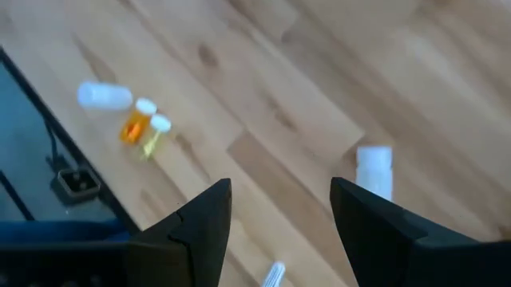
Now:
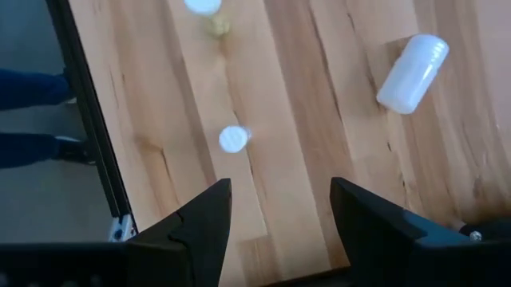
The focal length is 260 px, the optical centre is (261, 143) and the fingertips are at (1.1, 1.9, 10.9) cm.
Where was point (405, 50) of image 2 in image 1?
[358, 161]
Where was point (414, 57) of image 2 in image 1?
[368, 164]
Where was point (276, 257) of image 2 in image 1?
out of view
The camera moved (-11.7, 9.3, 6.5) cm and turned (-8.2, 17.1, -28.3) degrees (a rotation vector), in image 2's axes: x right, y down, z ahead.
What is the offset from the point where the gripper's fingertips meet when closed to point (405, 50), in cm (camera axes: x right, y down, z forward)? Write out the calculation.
In image 1: (358, 161)
Lens distortion: small
With the camera's turn undone = (358, 161) rotated by (8.2, -17.1, 28.3) degrees = (269, 148)
Disparity in x = 269 - 405 = -136 px
Pixels from centre = 269 - 261 = 8 px
Depth = (focal length * move right - pixels from centre * move ahead) / disparity = (260 * (-11.7) - 8 * 6.5) / (-136) = (-3042 - 52) / (-136) = -3094 / (-136) = 22.8 cm
Right of the camera: about 12.8 cm
Down from the camera: about -8.3 cm
From the fingertips = (right, down, depth) - fingertips = (12.8, -8.3, 22.8) - (1.1, 1.9, 10.9) = (11.7, -10.2, 11.9) cm
Between the fingers? no
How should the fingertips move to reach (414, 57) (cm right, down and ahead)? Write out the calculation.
In image 1: (368, 164)
Lens distortion: small
With the camera's turn undone = (368, 164) rotated by (8.2, -17.1, 28.3) degrees = (275, 154)
Disparity in x = 275 - 414 = -139 px
Pixels from centre = 275 - 261 = 14 px
Depth = (focal length * move right - pixels from centre * move ahead) / disparity = (260 * (-11.7) - 14 * 6.5) / (-139) = (-3042 - 91) / (-139) = -3133 / (-139) = 22.5 cm
Right of the camera: about 13.4 cm
Down from the camera: about -7.6 cm
From the fingertips = (right, down, depth) - fingertips = (13.4, -7.6, 22.5) - (1.1, 1.9, 10.9) = (12.3, -9.5, 11.6) cm
Between the fingers? no
